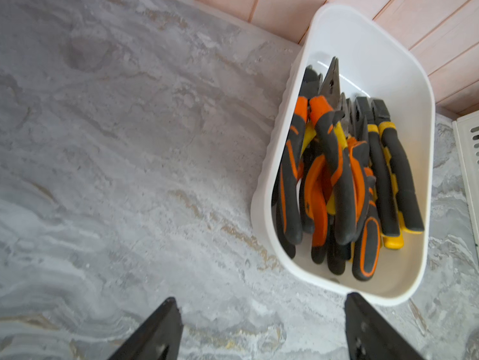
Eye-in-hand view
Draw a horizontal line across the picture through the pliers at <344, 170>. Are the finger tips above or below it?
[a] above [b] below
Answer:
b
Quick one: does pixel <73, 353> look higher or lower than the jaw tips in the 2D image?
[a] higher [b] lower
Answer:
b
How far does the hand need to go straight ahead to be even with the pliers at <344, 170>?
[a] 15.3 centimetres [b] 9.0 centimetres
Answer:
b
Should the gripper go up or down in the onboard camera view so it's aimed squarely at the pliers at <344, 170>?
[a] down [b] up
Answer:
b
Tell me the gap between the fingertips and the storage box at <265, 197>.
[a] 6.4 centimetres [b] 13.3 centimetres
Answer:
a
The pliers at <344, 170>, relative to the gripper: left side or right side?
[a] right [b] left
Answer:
a
